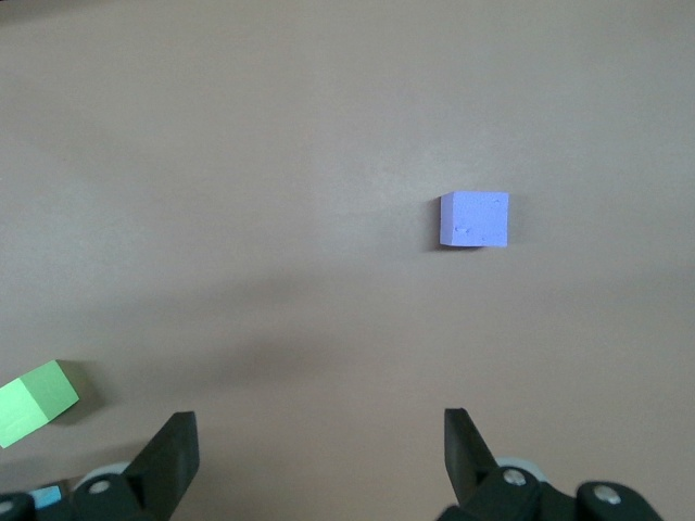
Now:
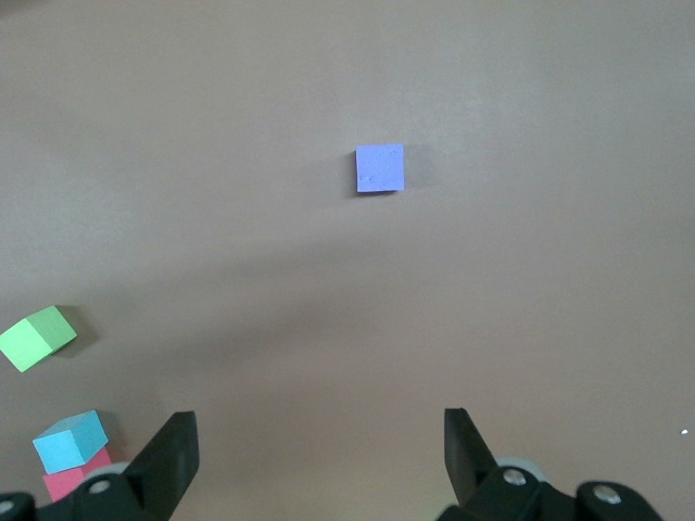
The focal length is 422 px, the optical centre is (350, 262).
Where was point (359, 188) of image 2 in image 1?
[454, 241]
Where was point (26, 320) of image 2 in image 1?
[19, 380]
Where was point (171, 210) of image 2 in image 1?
[214, 252]
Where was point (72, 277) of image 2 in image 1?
[82, 326]
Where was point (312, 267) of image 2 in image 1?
[378, 330]
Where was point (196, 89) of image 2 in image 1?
[259, 114]
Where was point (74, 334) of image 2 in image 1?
[76, 398]
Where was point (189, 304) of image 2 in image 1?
[224, 367]
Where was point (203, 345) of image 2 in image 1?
[237, 419]
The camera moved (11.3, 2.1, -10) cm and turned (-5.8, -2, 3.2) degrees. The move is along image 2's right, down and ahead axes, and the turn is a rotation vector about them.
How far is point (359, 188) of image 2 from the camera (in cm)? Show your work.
In image 1: (454, 241)
Lens distortion: small
Without the rotation = (454, 241) rotated by (5.8, 2, -3.2) degrees = (468, 191)
Parallax in x = 468 - 359 = 109 px
Pixels from centre = 468 - 350 = 118 px
Depth = (focal length * move right - pixels from centre * move ahead) / parallax = (422 * 11.3 - 118 * (-10)) / 109 = (4768.6 - (-1180)) / 109 = 5948.6 / 109 = 54.6 cm
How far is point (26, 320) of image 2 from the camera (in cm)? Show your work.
In image 1: (19, 380)
Lens distortion: small
Without the rotation = (19, 380) rotated by (5.8, 2, -3.2) degrees = (55, 350)
Parallax in y = 350 - 320 = 30 px
Pixels from centre = 350 - 262 = 88 px
Depth = (focal length * move down - pixels from centre * move ahead) / parallax = (422 * 2.1 - 88 * (-10)) / 30 = (886.2 - (-880)) / 30 = 1766.2 / 30 = 58.9 cm
